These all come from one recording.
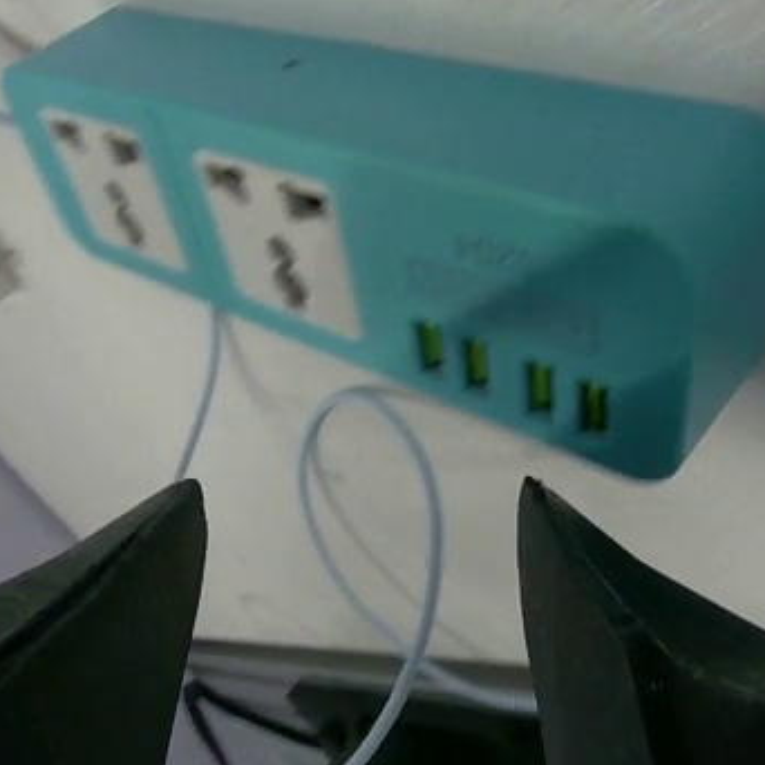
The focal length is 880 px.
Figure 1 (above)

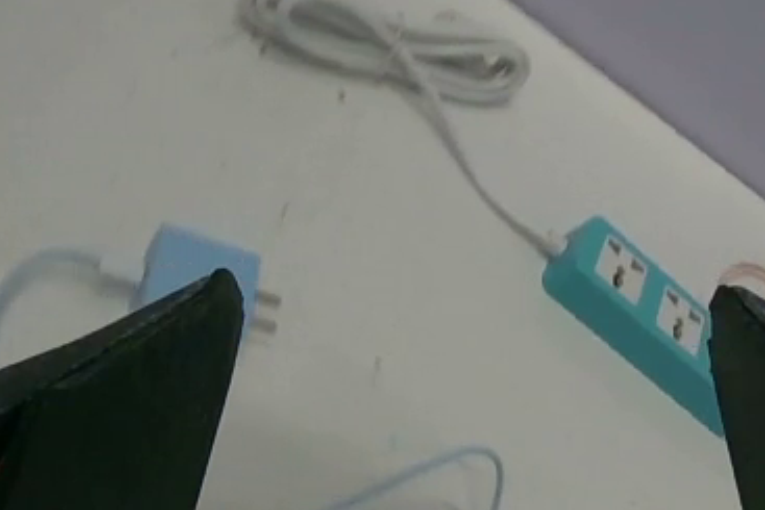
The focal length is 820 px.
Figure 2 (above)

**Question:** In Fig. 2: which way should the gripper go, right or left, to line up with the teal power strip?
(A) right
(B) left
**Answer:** (A) right

